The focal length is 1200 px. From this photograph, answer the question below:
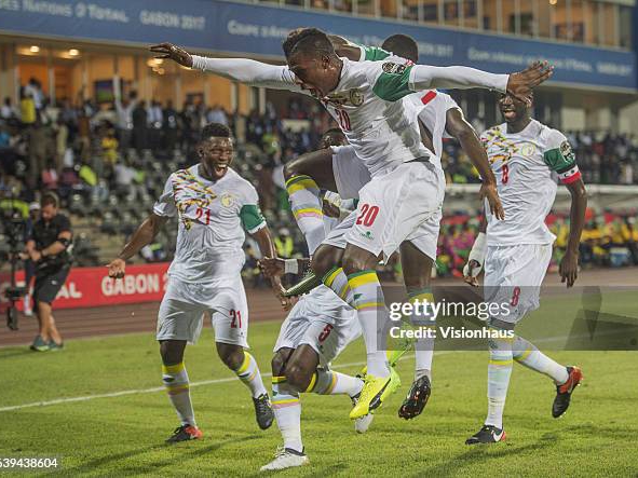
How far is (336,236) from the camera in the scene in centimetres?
774

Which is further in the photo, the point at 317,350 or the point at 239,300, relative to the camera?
the point at 239,300

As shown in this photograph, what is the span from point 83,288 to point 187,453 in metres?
15.7

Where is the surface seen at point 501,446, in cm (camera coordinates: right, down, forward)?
(130, 148, 853)

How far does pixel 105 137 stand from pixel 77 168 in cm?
187

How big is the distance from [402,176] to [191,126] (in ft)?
85.5

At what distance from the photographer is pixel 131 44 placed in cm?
3524

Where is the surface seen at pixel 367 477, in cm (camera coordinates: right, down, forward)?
(30, 149, 745)

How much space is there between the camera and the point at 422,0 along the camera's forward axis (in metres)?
46.3

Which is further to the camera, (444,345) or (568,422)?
(444,345)

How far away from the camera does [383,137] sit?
7.41 m

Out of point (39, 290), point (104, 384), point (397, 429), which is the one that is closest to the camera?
point (397, 429)

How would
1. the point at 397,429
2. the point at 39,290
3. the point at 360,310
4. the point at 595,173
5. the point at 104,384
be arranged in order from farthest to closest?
the point at 595,173 > the point at 39,290 > the point at 104,384 > the point at 397,429 > the point at 360,310

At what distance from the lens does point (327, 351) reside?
28.5 ft

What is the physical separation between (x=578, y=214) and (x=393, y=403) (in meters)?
2.74

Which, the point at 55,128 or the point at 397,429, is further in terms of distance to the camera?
the point at 55,128

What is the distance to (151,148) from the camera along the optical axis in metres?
31.4

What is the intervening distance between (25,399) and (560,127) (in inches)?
1735

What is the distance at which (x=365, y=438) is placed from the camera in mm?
9110

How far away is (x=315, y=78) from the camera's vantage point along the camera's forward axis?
702cm

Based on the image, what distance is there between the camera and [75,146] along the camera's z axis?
97.3 ft

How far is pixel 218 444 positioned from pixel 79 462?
3.86 ft

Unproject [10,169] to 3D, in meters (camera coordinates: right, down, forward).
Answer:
(-7.08, -1.59, 27.41)
